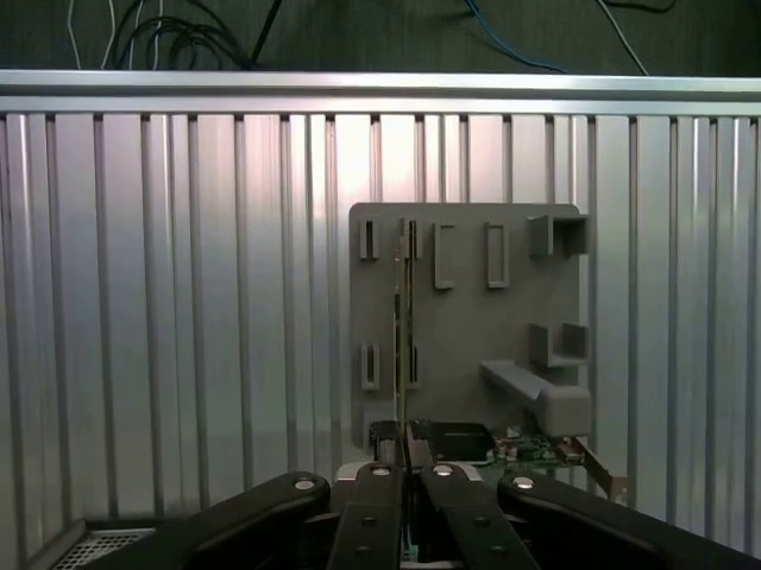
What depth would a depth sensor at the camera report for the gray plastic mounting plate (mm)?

414

